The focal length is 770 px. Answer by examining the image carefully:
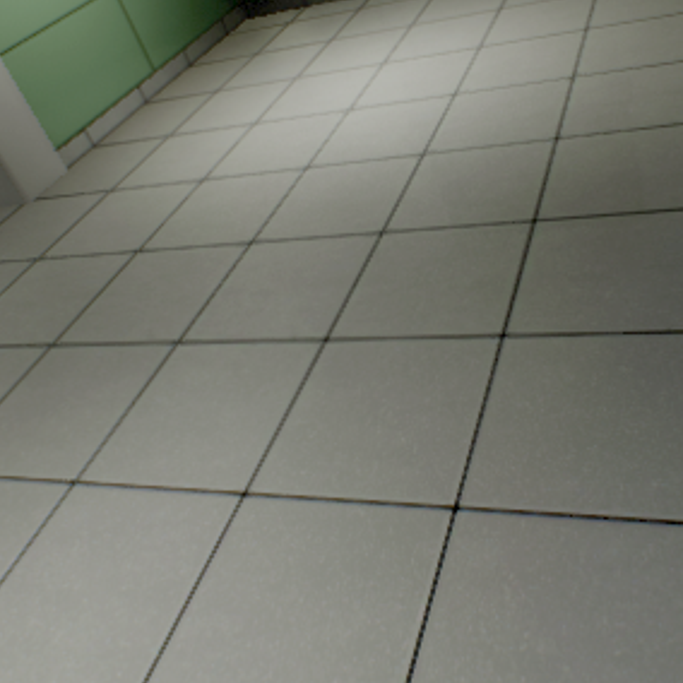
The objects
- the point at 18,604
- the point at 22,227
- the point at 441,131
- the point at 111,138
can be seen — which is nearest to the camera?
the point at 18,604

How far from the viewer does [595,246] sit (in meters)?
2.03

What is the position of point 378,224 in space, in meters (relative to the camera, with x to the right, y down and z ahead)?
(0.13, -0.39, 2.50)

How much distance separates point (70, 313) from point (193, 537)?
4.09 feet

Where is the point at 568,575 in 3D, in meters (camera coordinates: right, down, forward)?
(0.41, 0.40, 1.38)

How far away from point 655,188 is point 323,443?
1.20 m

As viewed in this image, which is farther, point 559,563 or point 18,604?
point 18,604

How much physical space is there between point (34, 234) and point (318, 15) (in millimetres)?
2376

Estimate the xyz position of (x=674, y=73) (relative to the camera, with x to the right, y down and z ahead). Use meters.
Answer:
(1.23, -0.99, 2.61)

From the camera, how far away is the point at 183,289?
260cm

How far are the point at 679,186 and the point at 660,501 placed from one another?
1.08m

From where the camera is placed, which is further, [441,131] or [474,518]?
[441,131]

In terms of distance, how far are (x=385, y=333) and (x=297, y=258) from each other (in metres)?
0.58

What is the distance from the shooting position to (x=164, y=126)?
3959 mm

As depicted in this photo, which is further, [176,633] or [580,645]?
[176,633]

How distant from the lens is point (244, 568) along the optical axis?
166cm

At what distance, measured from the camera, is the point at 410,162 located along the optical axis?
9.07 feet

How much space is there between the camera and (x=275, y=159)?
3178mm

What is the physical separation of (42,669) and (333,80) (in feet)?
9.34

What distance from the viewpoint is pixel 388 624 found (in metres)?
1.45

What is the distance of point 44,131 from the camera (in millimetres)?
3758

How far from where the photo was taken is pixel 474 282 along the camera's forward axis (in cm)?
210

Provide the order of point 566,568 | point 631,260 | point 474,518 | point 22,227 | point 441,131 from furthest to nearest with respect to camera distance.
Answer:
point 22,227
point 441,131
point 631,260
point 474,518
point 566,568
